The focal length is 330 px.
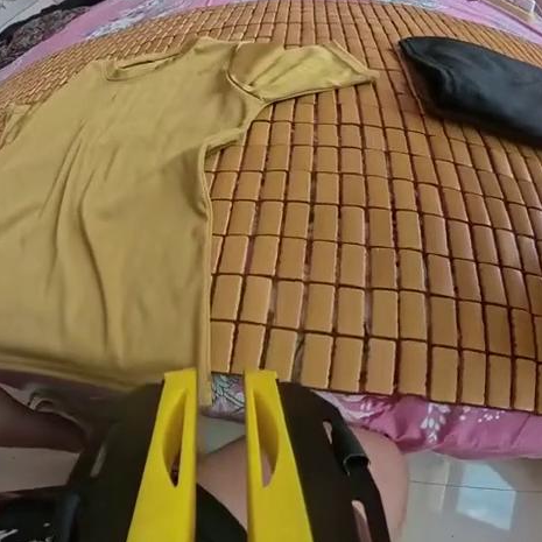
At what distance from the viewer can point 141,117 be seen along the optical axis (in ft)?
1.21

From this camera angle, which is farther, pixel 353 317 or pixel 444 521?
pixel 444 521

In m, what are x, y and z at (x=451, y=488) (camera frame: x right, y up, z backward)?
(0.384, -0.396, -0.505)

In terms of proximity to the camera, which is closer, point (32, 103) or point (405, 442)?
point (405, 442)

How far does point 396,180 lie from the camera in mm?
272

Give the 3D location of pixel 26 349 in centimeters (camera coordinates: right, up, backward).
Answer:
(-21.4, -5.6, -23.0)

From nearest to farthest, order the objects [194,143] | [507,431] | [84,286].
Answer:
[507,431] → [84,286] → [194,143]

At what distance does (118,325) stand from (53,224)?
15.9 centimetres

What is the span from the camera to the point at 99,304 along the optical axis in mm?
238

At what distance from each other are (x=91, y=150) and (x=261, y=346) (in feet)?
1.04

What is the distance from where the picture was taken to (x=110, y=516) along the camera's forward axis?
5.0 cm

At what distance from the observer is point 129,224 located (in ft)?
0.90

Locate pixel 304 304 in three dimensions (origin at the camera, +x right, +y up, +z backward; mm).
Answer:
(23, -22, -223)

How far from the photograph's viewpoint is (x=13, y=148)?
1.353ft

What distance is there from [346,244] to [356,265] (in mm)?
18

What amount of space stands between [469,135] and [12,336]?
0.48 m

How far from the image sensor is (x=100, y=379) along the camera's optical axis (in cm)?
21.6

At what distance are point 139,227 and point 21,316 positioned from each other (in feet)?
0.45

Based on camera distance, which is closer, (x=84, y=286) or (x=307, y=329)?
(x=307, y=329)

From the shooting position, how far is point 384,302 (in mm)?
217

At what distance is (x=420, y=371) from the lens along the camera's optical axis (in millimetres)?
192

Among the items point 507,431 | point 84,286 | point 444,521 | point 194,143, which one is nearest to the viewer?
point 507,431
